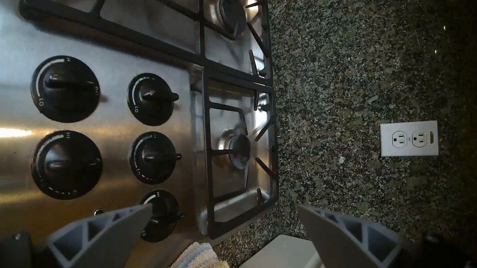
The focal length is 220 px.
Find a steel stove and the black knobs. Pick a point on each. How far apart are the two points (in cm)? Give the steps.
Steel stove: at (11, 115), depth ≈ 16.2 cm
Black knobs: at (66, 87), depth ≈ 19.5 cm
Offset across the image ≈ 4.7 cm
Depth offset = 19.5 − 16.2 = 3.3 cm
Straight-line distance = √(offset across the image² + depth offset²) = √(4.7² + 3.3²) = 5.7 cm
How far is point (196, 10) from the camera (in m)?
0.325
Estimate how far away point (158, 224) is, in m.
0.268
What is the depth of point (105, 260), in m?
0.074
